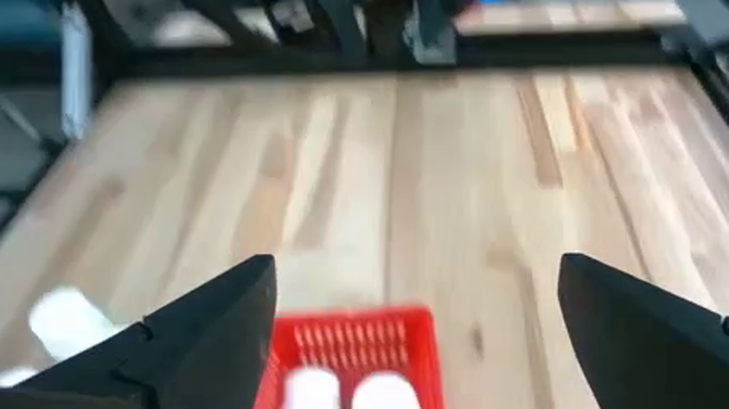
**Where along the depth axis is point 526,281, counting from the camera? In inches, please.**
16.6

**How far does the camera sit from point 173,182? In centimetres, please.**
54.7

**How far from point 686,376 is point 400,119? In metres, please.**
0.535

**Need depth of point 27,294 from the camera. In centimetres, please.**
46.0

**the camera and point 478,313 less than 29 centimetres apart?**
No

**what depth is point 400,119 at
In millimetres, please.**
591

